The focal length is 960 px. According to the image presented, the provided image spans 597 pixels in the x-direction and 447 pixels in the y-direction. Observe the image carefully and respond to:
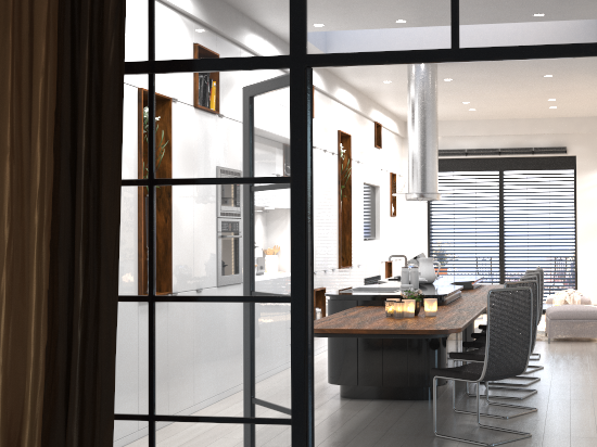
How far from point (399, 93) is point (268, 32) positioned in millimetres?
9348

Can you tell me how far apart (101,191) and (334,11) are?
1231 millimetres

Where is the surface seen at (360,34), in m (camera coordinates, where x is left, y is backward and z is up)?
(-0.27, -4.08, 0.81)

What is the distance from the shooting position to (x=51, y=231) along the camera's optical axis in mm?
4146

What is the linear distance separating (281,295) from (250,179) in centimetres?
52

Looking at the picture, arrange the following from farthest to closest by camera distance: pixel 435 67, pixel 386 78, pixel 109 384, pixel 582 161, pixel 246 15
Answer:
pixel 582 161 → pixel 386 78 → pixel 435 67 → pixel 246 15 → pixel 109 384

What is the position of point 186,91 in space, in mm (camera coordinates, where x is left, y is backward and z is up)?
(489, -4301, 580)

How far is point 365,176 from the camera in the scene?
13739mm

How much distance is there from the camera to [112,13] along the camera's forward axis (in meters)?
4.02

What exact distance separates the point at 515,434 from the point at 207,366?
3018mm

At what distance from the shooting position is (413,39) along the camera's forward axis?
4023mm

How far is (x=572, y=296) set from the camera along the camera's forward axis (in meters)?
14.0

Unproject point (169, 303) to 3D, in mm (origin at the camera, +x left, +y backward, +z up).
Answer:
(559, -4313, -350)

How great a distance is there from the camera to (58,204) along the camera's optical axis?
4.11 metres

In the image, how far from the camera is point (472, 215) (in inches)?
658

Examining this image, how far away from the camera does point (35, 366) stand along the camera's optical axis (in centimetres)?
409

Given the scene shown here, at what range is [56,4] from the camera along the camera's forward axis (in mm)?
4177

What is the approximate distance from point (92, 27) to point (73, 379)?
144 cm

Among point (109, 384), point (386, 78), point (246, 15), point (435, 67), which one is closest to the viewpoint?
point (109, 384)

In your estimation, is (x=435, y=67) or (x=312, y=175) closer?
(x=312, y=175)

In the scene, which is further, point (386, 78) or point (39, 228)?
point (386, 78)

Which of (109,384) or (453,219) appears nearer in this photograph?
(109,384)

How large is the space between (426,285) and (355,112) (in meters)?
4.59
